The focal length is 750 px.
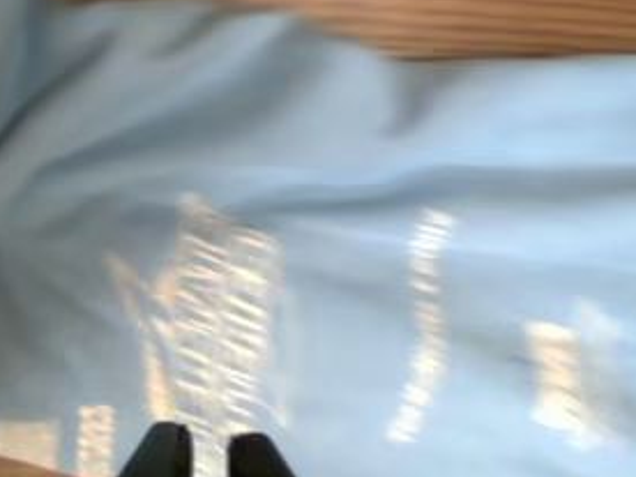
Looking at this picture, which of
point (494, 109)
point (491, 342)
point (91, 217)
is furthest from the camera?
point (491, 342)

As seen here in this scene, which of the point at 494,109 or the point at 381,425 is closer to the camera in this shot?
the point at 494,109

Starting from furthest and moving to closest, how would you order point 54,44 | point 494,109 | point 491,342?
point 491,342 → point 494,109 → point 54,44

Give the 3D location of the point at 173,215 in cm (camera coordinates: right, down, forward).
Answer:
(-5.3, -0.8, 26.8)

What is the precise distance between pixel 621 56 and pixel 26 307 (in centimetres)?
23.7

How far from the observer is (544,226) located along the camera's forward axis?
0.30 metres

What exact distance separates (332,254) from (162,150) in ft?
0.25

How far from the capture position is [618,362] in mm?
329

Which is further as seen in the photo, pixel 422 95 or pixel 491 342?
pixel 491 342

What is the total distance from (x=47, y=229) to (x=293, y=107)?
99mm

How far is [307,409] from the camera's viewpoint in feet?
1.00

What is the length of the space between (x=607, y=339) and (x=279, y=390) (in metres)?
0.14

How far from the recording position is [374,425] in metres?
0.31

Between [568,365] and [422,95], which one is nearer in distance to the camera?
[422,95]

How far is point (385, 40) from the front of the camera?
0.27 m

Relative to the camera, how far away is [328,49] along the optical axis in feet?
0.86

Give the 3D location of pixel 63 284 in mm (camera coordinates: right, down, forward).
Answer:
(-93, 17, 266)

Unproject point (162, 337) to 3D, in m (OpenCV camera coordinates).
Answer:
(-0.059, 0.037, 0.281)

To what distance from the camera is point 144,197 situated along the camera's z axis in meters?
0.26

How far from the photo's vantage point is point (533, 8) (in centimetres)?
27.5

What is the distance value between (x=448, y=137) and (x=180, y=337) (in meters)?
0.12

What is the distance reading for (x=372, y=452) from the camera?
316 mm

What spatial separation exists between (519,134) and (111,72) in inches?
5.94
